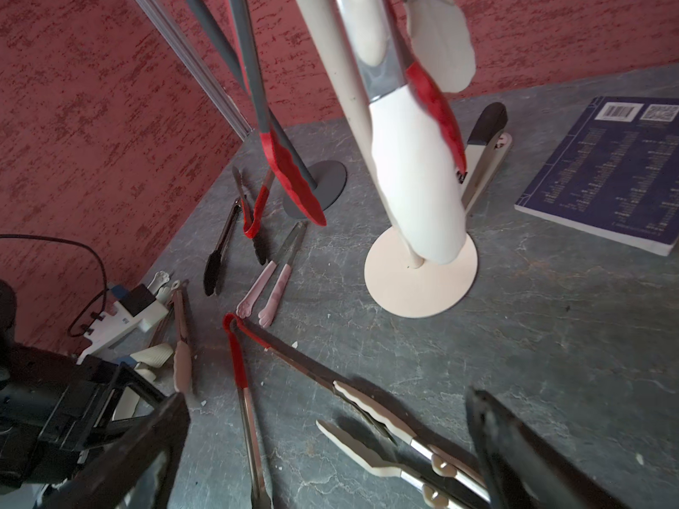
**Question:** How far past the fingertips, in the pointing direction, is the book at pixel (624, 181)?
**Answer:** 0.236 m

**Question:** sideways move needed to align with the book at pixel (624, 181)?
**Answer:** 0.312 m right

